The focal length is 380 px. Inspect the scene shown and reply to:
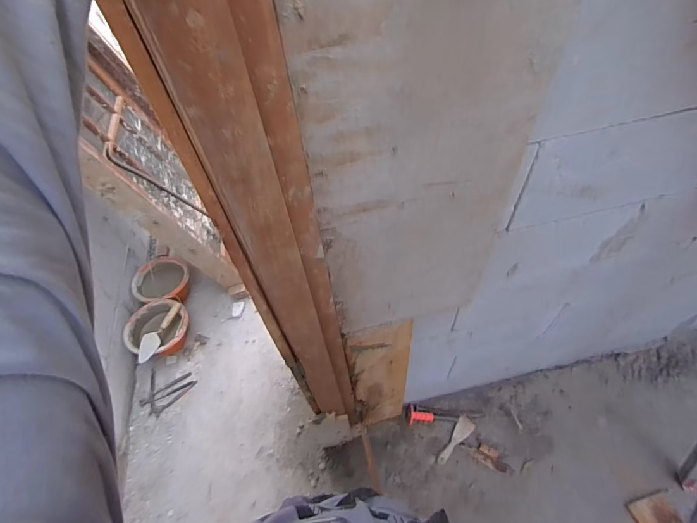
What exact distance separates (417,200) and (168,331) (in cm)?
140.3

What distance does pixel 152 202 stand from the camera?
1383 millimetres

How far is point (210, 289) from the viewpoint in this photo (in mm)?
1831

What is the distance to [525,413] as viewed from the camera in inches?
58.66

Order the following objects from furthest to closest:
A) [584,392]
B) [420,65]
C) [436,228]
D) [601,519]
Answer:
[584,392] > [601,519] > [436,228] > [420,65]

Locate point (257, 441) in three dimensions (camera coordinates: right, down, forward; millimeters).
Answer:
(-362, 712, 1491)

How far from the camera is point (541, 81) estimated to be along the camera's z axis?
45.1 cm

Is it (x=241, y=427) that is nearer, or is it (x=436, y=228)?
(x=436, y=228)

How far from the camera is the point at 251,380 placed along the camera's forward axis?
5.409 feet

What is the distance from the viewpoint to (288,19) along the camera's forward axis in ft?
1.14

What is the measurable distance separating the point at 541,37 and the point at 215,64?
34.2 cm

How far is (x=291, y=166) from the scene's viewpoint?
43.7 centimetres

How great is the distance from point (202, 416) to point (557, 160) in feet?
5.09

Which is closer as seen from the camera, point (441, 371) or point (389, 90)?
point (389, 90)

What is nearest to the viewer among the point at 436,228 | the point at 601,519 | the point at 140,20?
the point at 140,20

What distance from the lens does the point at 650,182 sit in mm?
651

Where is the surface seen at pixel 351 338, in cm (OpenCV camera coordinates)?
(0.8, 17.9, 87.5)

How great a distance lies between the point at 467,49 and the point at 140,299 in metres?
1.82

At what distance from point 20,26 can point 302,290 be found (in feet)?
1.64

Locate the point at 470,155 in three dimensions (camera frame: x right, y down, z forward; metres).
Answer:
(0.170, -0.147, 0.522)

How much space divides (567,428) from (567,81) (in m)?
1.43

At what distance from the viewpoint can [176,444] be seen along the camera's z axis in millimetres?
1485

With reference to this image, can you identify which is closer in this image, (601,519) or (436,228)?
(436,228)
